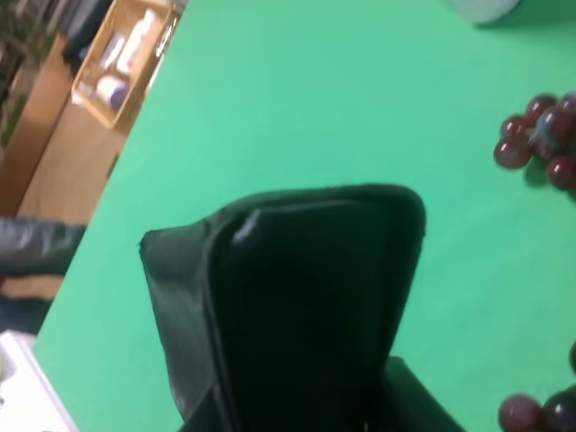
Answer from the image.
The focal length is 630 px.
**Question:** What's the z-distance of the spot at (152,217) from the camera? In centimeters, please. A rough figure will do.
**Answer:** Maybe 63 cm.

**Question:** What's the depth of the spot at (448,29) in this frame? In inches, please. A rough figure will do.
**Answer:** It's about 17 in away.

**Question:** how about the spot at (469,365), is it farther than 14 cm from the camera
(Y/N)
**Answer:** Y

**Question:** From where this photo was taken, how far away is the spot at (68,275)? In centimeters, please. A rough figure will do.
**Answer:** It's about 73 cm away.

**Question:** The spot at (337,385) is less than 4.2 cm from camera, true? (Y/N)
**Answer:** N

